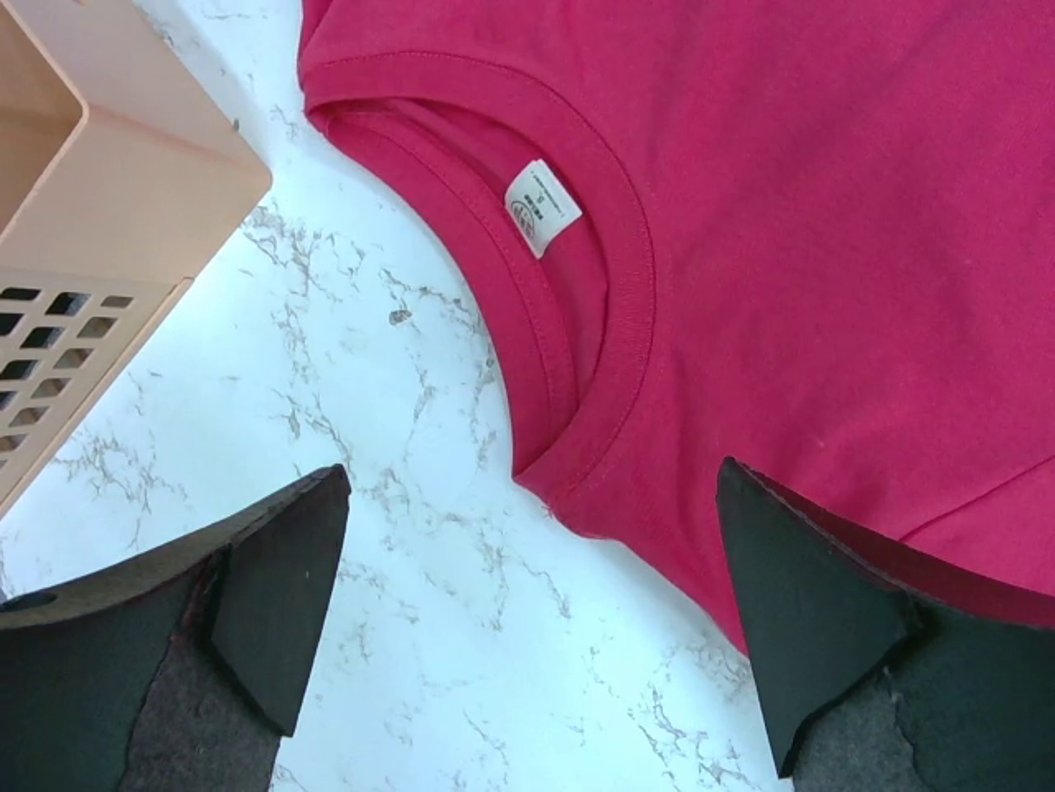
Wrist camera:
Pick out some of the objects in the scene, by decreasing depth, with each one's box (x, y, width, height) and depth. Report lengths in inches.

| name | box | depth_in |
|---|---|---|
| beige plastic basket | [0, 0, 270, 513] | 9.1 |
| red shirt | [300, 0, 755, 647] | 8.7 |

